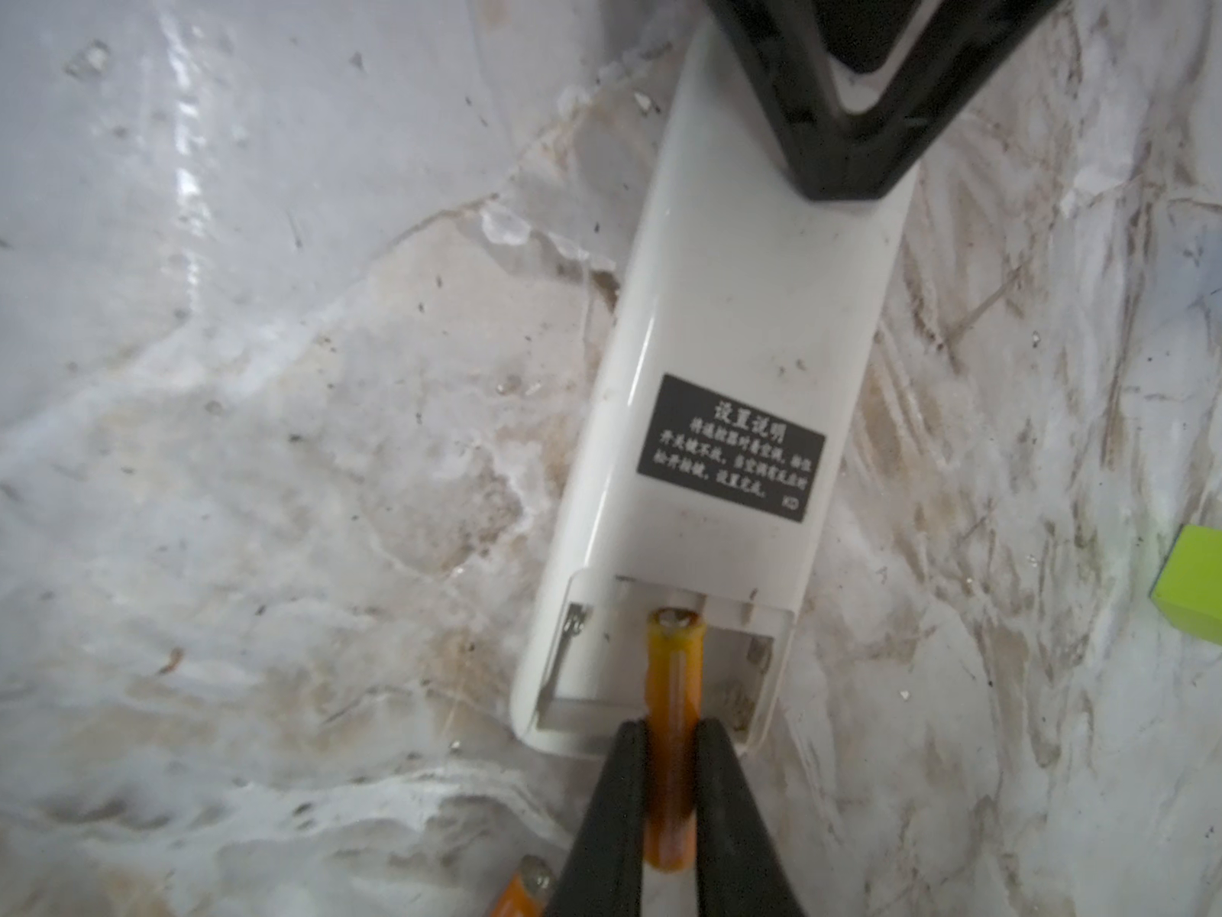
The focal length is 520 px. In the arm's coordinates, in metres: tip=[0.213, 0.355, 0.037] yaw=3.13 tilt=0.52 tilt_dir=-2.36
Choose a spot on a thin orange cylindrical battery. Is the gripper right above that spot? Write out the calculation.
Thin orange cylindrical battery: at (675, 628)
Going straight down, the gripper lands at: (665, 748)
Gap right in the image ≈ 0.001 m
Gap up in the image ≈ 0.022 m
Image right, in the arm's axes = (cos(yaw), sin(yaw)) = (cos(3.13), sin(3.13)) = (-1.000, 0.012)
Image up, in the arm's axes = (-sin(yaw), cos(yaw)) = (-0.012, -1.000)
Move = gap right · image right + gap up · image up = 0.001 · (-1.000, 0.012) + 0.022 · (-0.012, -1.000) = (-0.001, -0.022) m
Target = tip + move = (0.213, 0.355) + (-0.001, -0.022) = (0.212, 0.333) m
Distance to move = √((-0.001)² + (-0.022)²) = 0.022 m
Lined up (within 0.02 m)? 0.022 ≥ 0.02, so no
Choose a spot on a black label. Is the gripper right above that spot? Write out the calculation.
Black label: at (725, 450)
Going straight down, the gripper lands at: (665, 748)
Gap right in the image ≈ 0.012 m
Gap up in the image ≈ 0.050 m
Image right, in the arm's axes = (cos(yaw), sin(yaw)) = (cos(3.13), sin(3.13)) = (-1.000, 0.012)
Image up, in the arm's axes = (-sin(yaw), cos(yaw)) = (-0.012, -1.000)
Move = gap right · image right + gap up · image up = 0.012 · (-1.000, 0.012) + 0.050 · (-0.012, -1.000) = (-0.013, -0.050) m
Target = tip + move = (0.213, 0.355) + (-0.013, -0.050) = (0.200, 0.305) m
Distance to move = √((-0.013)² + (-0.050)²) = 0.052 m
Lined up (within 0.02 m)? 0.052 ≥ 0.02, so no
